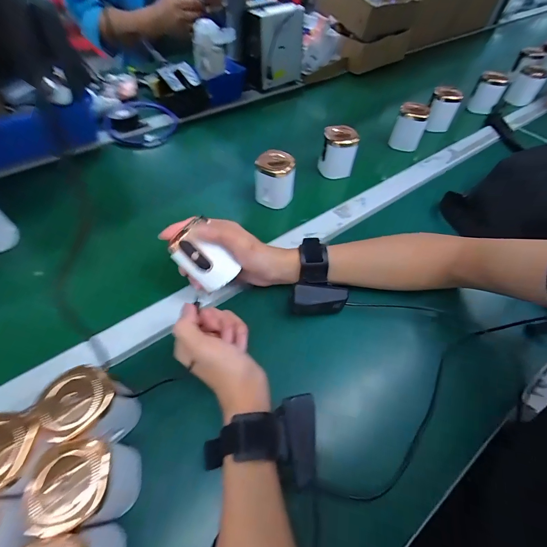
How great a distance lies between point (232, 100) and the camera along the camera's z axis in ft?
2.252

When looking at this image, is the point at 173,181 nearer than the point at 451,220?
No

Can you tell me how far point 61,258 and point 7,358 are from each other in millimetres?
199

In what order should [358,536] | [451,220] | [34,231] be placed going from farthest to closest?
[34,231]
[451,220]
[358,536]

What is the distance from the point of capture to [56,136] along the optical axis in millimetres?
537

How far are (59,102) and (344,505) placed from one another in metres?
0.716

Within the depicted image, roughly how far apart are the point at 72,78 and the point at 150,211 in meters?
0.260

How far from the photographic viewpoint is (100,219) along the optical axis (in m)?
0.612

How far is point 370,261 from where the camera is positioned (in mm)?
361

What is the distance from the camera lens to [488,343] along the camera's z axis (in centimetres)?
35.0

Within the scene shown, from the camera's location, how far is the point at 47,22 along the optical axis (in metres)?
0.440

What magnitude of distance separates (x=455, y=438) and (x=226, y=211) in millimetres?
611

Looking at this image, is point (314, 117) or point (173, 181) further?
point (314, 117)

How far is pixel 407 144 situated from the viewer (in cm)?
58.6

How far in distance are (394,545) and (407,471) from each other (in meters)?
0.060

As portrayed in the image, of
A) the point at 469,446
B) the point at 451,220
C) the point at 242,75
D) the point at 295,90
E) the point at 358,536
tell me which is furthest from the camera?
the point at 295,90

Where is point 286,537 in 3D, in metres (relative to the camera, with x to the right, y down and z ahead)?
(0.011, 0.207, 0.228)

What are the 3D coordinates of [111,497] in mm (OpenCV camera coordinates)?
(-121, 168, 218)

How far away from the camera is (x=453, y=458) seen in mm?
295

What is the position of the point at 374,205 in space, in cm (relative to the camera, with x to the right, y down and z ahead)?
(17.2, -11.6, 49.7)

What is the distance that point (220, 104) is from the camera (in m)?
0.676

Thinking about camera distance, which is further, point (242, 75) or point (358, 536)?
point (242, 75)

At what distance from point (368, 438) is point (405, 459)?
38mm
